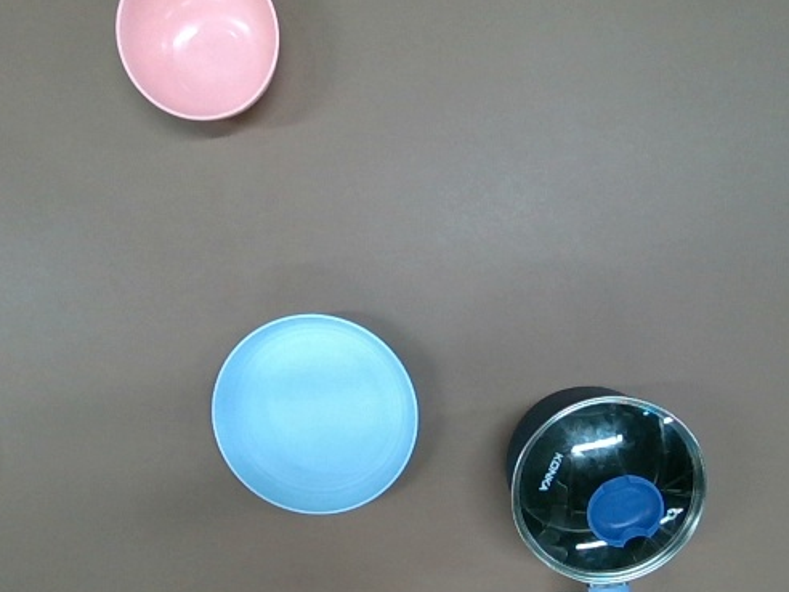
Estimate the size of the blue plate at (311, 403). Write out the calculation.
Real span ≈ 19.6 cm
Edge pixels: (243, 342), (387, 486)
Span in pixels = √((387 − 243)² + (486 − 342)²) = 204 px
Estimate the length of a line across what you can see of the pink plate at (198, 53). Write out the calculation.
Real span ≈ 12.6 cm
Edge pixels: (121, 56), (276, 56)
Span in pixels = 276 − 121 = 155 px
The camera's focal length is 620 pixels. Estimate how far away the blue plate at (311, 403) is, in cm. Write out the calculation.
Depth = focal length × real span / span in pixels = 620 × 19.6 / 204 = 59.6 cm
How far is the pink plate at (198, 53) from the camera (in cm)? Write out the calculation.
Depth = focal length × real span / span in pixels = 620 × 12.6 / 155 = 50.4 cm
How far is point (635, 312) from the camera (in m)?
0.60
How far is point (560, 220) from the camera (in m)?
0.58
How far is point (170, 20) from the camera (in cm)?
52.3
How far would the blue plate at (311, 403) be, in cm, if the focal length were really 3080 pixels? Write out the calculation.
Depth = focal length × real span / span in pixels = 3080 × 19.6 / 204 = 295.9 cm
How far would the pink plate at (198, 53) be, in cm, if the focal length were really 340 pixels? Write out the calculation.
Depth = focal length × real span / span in pixels = 340 × 12.6 / 155 = 27.6 cm
